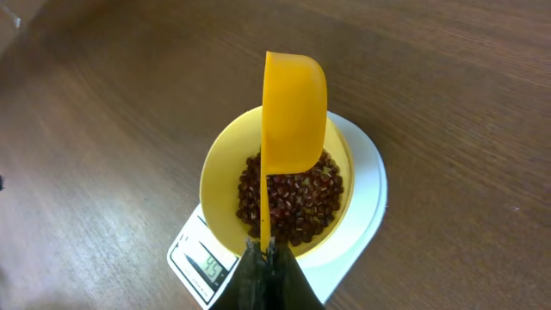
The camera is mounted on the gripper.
Q: how far away is the bowl at (219, 173) from the camera in this shot
A: About 0.24 meters.
Q: How far back from the lens is the point at (368, 262)?
A: About 0.24 meters.
Q: Is the scoop at (293, 113) or the point at (442, 292) the nearer one?
A: The scoop at (293, 113).
